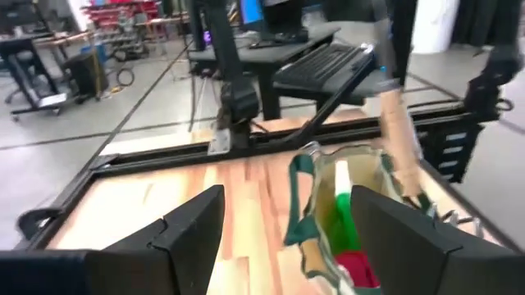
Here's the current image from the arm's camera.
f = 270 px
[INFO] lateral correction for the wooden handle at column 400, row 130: Right.
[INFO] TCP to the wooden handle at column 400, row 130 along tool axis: 8.8 centimetres.
